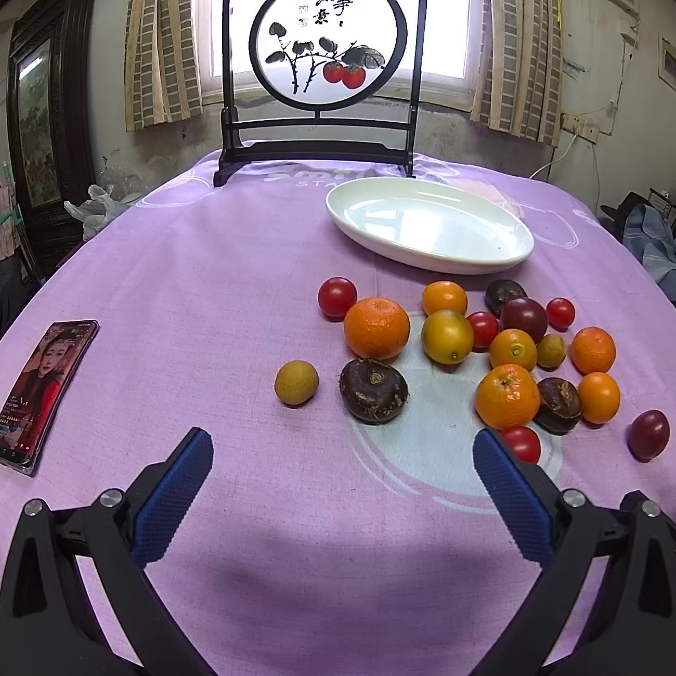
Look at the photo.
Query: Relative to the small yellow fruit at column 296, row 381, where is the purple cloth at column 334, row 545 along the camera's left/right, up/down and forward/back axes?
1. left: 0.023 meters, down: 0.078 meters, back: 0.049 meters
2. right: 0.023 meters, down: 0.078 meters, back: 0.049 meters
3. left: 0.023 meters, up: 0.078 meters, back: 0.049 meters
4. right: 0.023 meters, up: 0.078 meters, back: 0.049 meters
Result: 2
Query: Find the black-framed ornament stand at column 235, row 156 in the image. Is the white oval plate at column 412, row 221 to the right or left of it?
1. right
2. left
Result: 1
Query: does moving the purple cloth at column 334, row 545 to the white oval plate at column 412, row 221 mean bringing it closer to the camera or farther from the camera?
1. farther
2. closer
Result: 1
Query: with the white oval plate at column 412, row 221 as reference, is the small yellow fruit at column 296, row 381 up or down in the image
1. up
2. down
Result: 2
